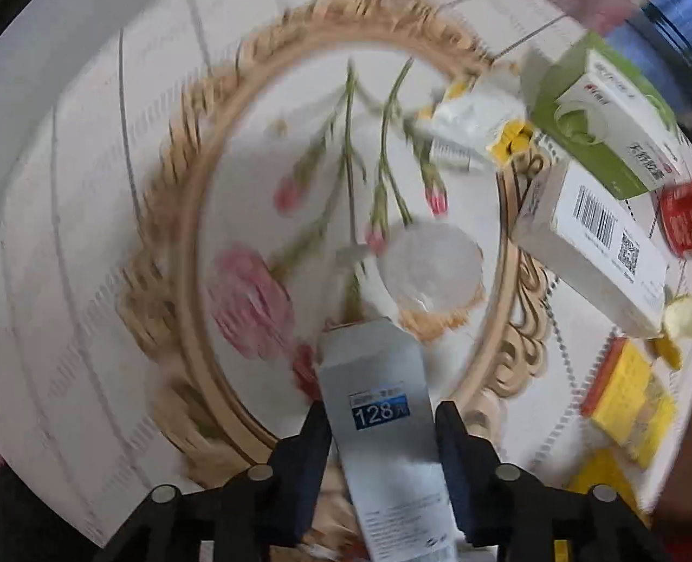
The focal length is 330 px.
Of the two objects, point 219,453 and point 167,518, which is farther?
point 219,453

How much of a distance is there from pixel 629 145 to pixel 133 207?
300 mm

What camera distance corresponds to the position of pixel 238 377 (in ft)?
0.484

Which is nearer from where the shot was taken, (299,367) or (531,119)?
(299,367)

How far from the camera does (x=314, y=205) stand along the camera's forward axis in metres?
0.162

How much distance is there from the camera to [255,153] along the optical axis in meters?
0.161

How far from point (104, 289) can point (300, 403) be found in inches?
4.82

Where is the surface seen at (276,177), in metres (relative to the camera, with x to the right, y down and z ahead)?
(-0.036, -0.053, 0.161)

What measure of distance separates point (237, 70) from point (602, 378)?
0.994 ft

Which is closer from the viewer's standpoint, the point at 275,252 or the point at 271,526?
the point at 271,526

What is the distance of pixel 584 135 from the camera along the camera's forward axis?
6.62 inches

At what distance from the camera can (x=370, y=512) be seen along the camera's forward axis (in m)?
0.093

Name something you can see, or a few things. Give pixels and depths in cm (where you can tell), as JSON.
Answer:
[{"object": "counter", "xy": [55, 258]}, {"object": "grey carton", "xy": [388, 443], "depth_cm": 9.7}]

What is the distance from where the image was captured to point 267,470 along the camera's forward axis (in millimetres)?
76

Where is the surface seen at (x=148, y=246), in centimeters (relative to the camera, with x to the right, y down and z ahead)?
(-10.2, -2.0, 15.0)

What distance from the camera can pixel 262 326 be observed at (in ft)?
0.499

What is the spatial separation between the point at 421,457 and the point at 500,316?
10.1 cm

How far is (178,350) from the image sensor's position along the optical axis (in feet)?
0.478
